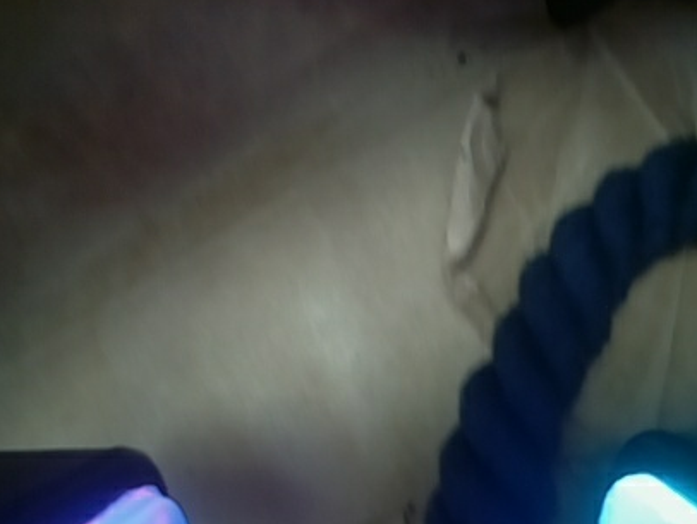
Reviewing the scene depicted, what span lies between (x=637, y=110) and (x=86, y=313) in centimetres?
11.4

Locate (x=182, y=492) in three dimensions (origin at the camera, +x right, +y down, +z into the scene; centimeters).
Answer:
(-3.1, 4.3, 10.4)

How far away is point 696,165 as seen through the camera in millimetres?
97

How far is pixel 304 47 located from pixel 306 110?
0.46 inches

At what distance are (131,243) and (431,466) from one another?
0.235ft

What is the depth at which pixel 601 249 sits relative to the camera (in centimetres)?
9.7

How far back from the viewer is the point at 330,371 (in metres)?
0.106

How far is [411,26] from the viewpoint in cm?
11.1

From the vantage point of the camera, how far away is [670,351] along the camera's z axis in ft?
0.333

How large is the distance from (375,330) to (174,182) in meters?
0.048

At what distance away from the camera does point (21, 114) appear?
0.096 metres

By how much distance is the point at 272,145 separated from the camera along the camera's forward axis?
0.113 m

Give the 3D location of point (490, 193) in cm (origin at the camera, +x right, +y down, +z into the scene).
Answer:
(2.7, -1.3, 10.8)

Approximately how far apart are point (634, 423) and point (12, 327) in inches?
4.73

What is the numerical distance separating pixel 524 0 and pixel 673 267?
0.195 feet

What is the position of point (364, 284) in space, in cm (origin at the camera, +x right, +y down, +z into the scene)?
(0.3, 0.4, 10.8)

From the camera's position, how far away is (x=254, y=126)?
0.112 meters

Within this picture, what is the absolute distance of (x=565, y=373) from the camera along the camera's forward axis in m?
0.093
